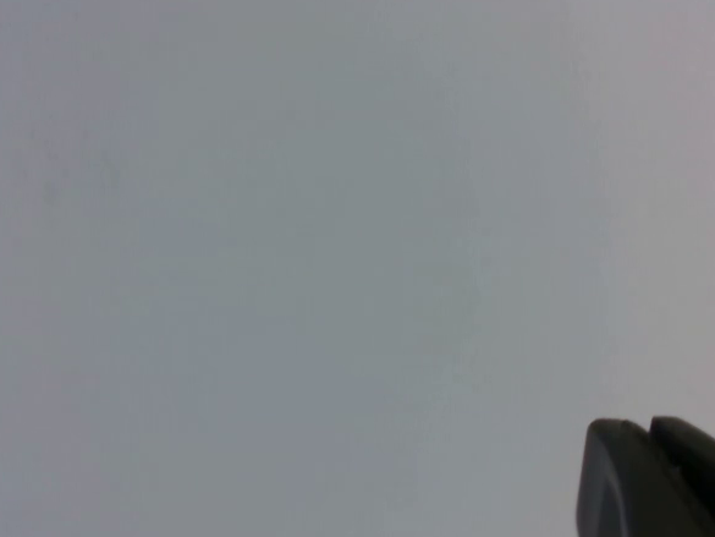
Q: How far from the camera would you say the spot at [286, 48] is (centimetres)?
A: 39.6
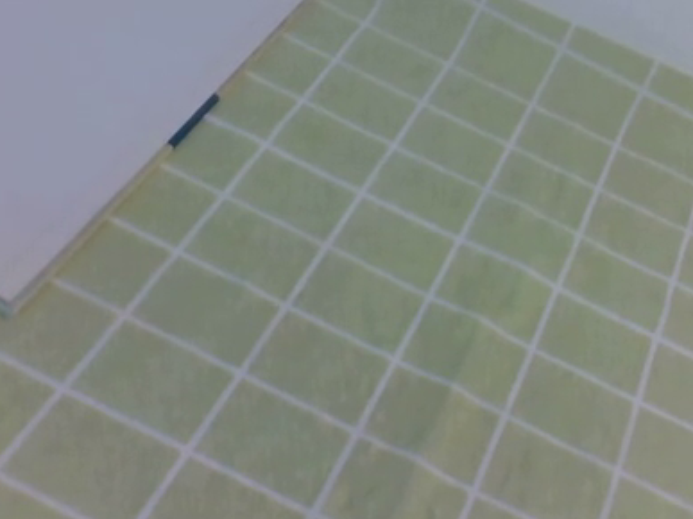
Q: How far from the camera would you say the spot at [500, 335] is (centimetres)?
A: 44.8
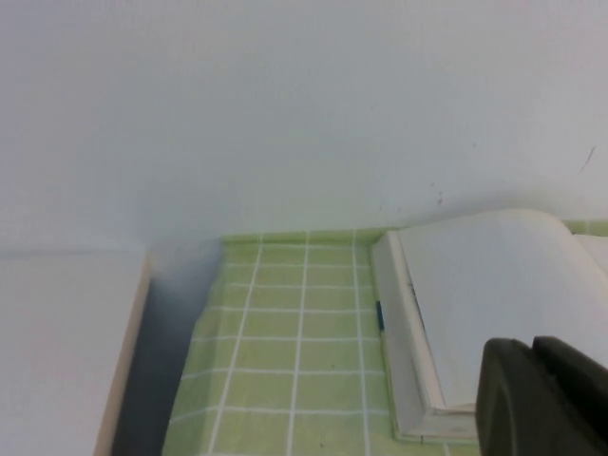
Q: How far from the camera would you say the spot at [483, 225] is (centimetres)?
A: 56.4
